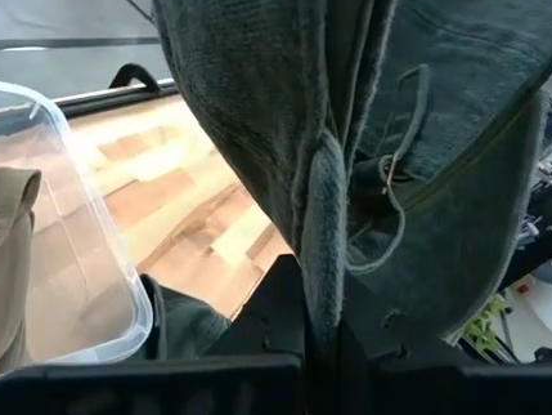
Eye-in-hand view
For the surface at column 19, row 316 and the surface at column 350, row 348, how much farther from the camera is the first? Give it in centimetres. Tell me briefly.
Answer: Roughly 27.0 centimetres farther from the camera.
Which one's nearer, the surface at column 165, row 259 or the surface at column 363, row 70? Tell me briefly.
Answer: Looks like the surface at column 363, row 70.
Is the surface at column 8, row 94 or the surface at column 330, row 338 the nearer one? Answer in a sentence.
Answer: That's the surface at column 330, row 338.
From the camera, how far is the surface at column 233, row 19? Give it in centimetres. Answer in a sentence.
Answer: That's 8.8 centimetres.
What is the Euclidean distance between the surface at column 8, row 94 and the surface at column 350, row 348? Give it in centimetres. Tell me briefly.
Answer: Approximately 41.7 centimetres.
